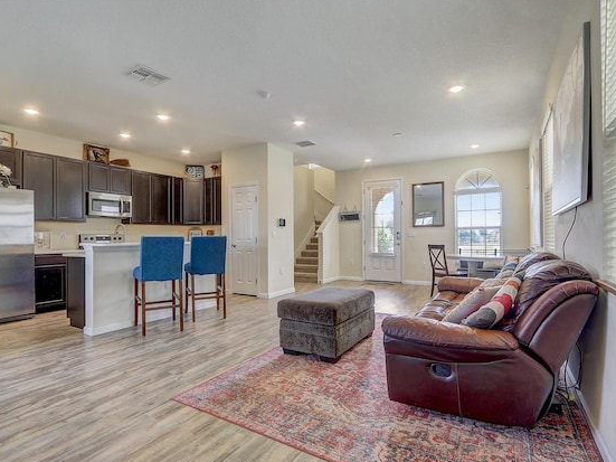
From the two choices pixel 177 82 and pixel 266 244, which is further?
pixel 266 244

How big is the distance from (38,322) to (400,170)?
688cm

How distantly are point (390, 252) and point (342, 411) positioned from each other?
5.86 m

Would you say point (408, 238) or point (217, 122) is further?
point (408, 238)

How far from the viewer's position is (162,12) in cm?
243

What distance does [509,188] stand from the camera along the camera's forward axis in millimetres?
6541

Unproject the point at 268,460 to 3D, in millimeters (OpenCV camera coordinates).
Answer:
(-190, 1116, 1654)

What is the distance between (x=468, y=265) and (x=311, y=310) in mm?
3245

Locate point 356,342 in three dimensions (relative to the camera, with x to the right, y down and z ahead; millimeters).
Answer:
(452, 1051, 3201)

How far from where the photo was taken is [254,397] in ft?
7.47

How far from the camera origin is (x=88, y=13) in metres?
2.44

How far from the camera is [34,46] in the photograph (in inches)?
112

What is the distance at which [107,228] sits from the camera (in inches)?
241

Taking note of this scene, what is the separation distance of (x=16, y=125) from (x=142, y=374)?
454cm

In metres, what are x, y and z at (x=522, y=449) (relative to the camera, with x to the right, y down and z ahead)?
(1.08, 1.10, 1.71)

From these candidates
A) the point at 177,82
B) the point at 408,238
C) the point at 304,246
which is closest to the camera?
the point at 177,82

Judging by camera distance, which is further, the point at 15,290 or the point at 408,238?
the point at 408,238

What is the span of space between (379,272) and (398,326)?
19.4ft

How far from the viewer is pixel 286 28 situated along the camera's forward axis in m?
2.63

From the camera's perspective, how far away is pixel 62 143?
555 centimetres

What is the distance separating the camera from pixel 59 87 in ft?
12.0

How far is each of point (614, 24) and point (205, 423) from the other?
2934 mm

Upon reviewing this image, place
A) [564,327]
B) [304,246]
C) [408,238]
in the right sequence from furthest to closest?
[304,246] → [408,238] → [564,327]
